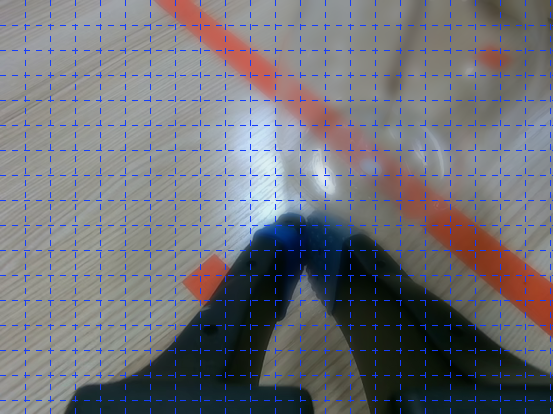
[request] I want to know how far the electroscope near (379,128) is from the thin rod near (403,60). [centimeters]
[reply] 6.5 cm.
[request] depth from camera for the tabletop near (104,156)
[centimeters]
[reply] 18.8 cm.
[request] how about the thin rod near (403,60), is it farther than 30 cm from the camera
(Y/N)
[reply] N.
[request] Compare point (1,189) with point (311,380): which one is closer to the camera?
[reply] Point (311,380).
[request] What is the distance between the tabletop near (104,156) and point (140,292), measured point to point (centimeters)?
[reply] 8.4 cm.
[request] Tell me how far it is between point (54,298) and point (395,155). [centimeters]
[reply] 18.0 cm.
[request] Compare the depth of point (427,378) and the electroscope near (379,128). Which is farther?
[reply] The electroscope near (379,128).
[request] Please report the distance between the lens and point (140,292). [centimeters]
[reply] 15.3 cm.
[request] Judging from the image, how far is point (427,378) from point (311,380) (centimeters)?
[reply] 7.7 cm.
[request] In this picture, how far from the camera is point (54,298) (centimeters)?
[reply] 15.4 cm.
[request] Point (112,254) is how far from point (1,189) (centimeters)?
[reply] 8.1 cm.
